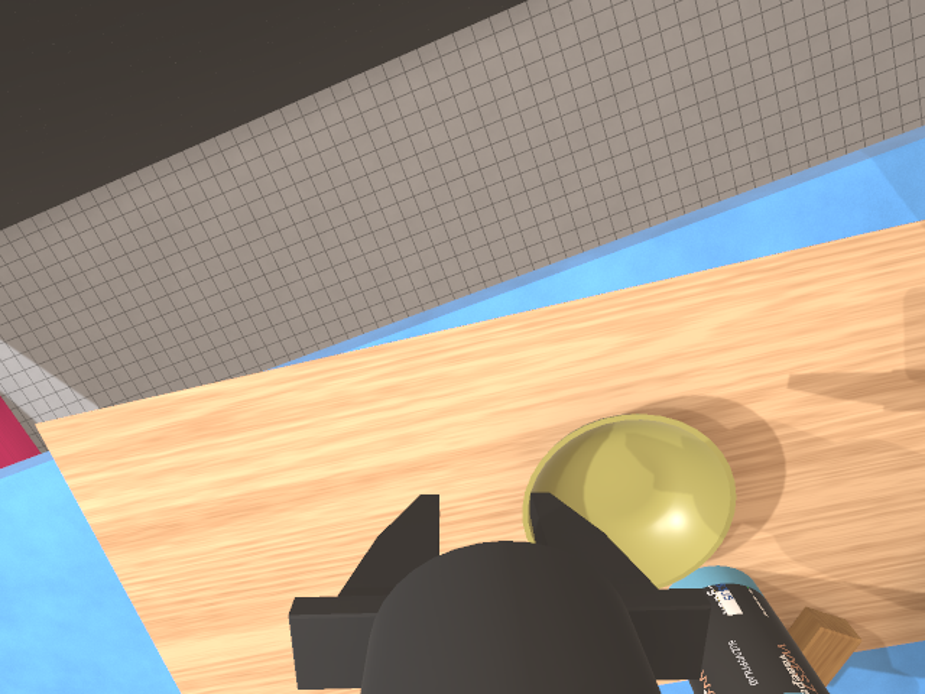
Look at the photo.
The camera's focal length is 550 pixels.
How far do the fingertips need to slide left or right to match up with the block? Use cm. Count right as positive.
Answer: 21.5
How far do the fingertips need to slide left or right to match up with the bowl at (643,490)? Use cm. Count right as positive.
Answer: 10.1
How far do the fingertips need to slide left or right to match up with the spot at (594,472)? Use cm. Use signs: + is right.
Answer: 7.2
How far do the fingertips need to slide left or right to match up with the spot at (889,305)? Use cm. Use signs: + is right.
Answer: 21.7
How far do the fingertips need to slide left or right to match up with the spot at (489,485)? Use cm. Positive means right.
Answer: 1.2
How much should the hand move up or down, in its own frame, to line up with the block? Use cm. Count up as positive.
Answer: -17.3
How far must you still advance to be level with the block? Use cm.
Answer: 11.2
